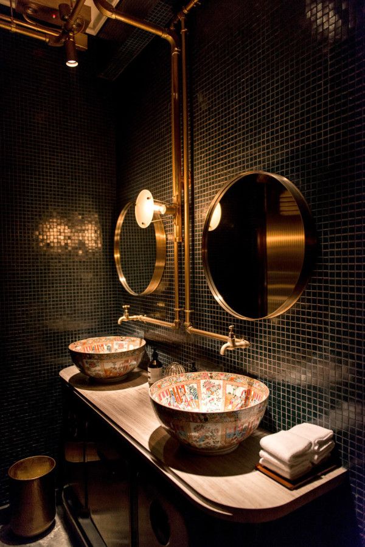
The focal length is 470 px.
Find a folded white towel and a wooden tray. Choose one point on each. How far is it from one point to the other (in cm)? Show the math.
Folded white towel: at (287, 471), depth ≈ 142.9 cm
Wooden tray: at (303, 477), depth ≈ 144.6 cm
Offset across the image ≈ 6.0 cm
Depth offset = 144.6 - 142.9 = 1.7 cm
Total distance = √(offset across the image² + depth offset²) = √(6.0² + 1.7²) = 6.2 cm
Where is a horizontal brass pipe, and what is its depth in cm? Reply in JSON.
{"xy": [213, 335], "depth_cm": 194.9}
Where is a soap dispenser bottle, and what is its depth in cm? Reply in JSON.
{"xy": [154, 369], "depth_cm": 217.3}
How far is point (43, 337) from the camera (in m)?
2.63
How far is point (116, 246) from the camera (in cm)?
282.4
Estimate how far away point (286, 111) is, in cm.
171.6
